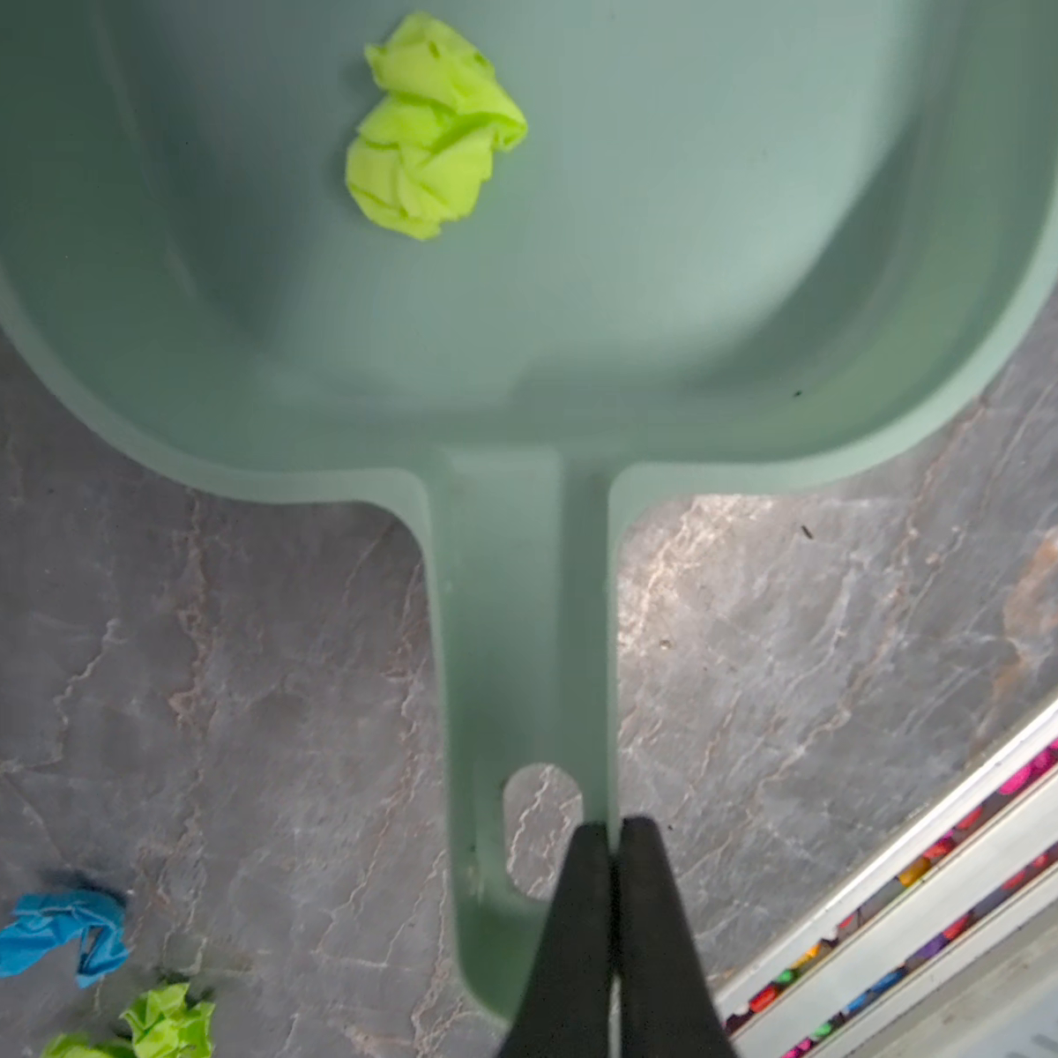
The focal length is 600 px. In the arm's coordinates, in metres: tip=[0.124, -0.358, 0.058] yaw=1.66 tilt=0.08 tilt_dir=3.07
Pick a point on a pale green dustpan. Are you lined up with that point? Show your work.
Pale green dustpan: at (753, 262)
Going straight down, the gripper lands at: (592, 667)
Error right in the image ≈ 0.028 m
Error up in the image ≈ 0.083 m
Image right, in the arm's axes = (cos(yaw), sin(yaw)) = (cos(1.66), sin(1.66)) = (-0.089, 0.996)
Image up, in the arm's axes = (-sin(yaw), cos(yaw)) = (-0.996, -0.089)
Move = error right × image right + error up × image up = 0.028 × (-0.089, 0.996) + 0.083 × (-0.996, -0.089) = (-0.085, 0.021) m
Goal = tip + move = (0.124, -0.358) + (-0.085, 0.021) = (0.039, -0.337) m
Length of the move = √((-0.085)² + 0.021²) = 0.088 m
Lined up (within 0.02 m)? 0.088 ≥ 0.02, so no
